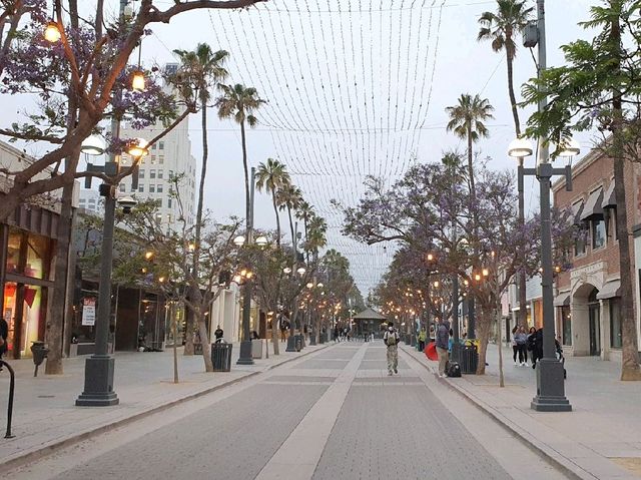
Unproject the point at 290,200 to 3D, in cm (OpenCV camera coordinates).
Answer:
(-225, -297, 5222)

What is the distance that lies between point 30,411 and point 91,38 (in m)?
6.82

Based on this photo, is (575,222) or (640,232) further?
(575,222)

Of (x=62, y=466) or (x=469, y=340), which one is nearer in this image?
(x=62, y=466)

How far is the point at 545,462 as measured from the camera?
9.02 meters

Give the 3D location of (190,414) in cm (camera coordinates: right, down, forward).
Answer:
(-262, 352, 1384)

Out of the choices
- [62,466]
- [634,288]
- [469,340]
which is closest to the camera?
[62,466]

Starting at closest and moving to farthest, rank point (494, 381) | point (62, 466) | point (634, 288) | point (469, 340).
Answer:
point (62, 466) < point (494, 381) < point (469, 340) < point (634, 288)

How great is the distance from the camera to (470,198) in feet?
72.1

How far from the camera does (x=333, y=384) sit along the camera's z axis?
21.8 meters

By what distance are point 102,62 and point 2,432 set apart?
595cm

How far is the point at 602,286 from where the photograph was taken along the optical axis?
34156 millimetres

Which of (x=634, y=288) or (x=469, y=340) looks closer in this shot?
(x=469, y=340)

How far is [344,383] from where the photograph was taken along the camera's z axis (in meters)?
22.2

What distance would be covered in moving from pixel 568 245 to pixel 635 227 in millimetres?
4874

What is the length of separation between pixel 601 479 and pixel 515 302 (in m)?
56.8

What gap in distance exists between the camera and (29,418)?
1174cm

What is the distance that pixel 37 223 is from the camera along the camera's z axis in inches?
1110

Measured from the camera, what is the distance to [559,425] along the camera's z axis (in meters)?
11.6

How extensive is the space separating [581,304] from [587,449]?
105ft

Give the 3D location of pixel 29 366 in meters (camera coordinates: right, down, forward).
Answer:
(-10.52, 4.56, 24.80)

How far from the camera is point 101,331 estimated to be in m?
13.9

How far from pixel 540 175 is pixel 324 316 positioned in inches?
2523
